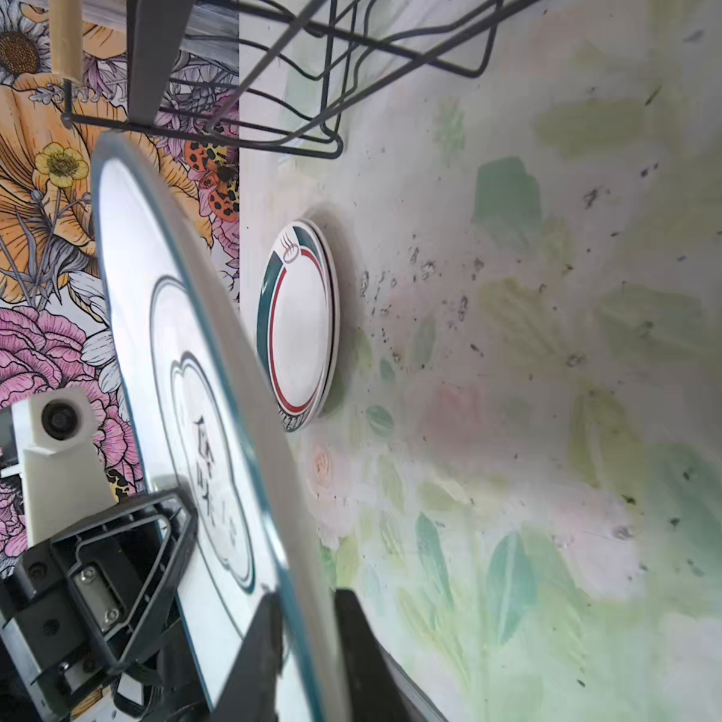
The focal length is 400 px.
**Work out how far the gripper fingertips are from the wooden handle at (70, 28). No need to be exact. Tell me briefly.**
Approximately 34 cm.

